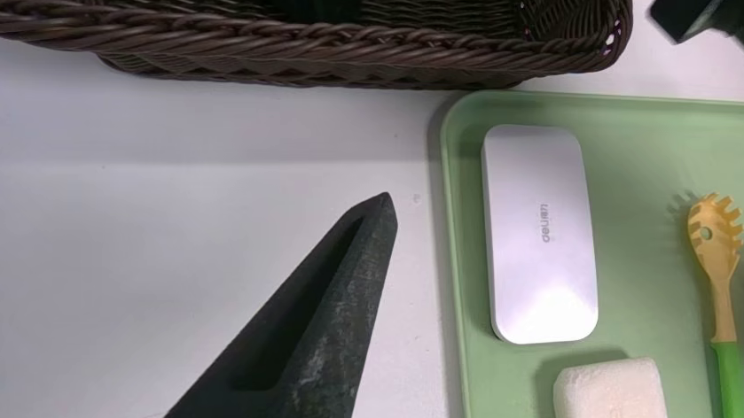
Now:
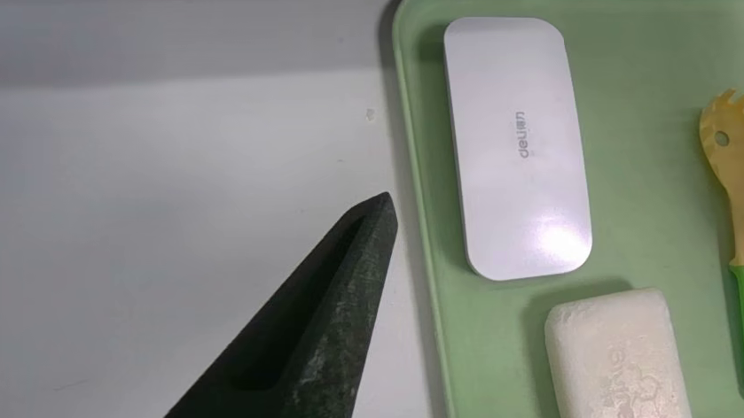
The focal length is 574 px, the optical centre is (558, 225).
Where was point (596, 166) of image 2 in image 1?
[601, 252]
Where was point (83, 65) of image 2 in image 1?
[188, 146]
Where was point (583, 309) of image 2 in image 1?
[589, 372]
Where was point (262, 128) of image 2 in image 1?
[327, 205]
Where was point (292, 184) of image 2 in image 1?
hidden
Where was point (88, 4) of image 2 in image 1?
[197, 97]
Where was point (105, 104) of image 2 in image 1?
[202, 178]
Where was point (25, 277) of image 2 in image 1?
[122, 320]
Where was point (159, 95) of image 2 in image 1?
[246, 173]
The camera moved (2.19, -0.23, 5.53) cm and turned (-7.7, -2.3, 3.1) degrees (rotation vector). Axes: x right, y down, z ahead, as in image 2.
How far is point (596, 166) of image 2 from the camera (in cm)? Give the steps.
In image 1: (601, 252)
Lens distortion: small
Without the rotation = (601, 252) rotated by (7.7, 2.3, -3.1) degrees = (624, 172)
Shift in x = 624 − 596 = 28 px
Pixels from centre = 624 − 558 = 66 px
Depth = (focal length × move right − pixels from centre × move ahead) / shift = (574 × 2.19 − 66 × 5.53) / 28 = (1257.06 − 364.98) / 28 = 892.08 / 28 = 31.9 cm
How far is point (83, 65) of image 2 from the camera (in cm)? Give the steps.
In image 1: (188, 146)
Lens distortion: small
Without the rotation = (188, 146) rotated by (7.7, 2.3, -3.1) degrees = (205, 88)
Shift in x = 205 − 83 = 122 px
Pixels from centre = 205 − 558 = -353 px
Depth = (focal length × move right − pixels from centre × move ahead) / shift = (574 × 2.19 − (-353) × 5.53) / 122 = (1257.06 − (-1952.09)) / 122 = 3209.15 / 122 = 26.3 cm
